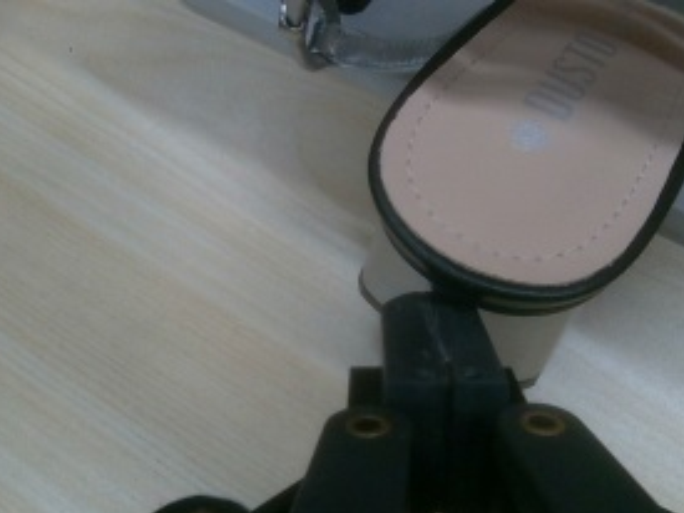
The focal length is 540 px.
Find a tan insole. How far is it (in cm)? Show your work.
Location: (536, 138)
Edges: (432, 77), (659, 190)
Size in the image = sqrt((659 - 432)^2 + (190 - 77)^2) = 254 px
Physical size: about 5.0 cm
Depth = focal length * physical size / size in the image = 540 * 5.0 / 254 = 10.6 cm
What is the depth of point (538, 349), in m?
0.124
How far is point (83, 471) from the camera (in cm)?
16.4
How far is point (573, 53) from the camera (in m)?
0.119
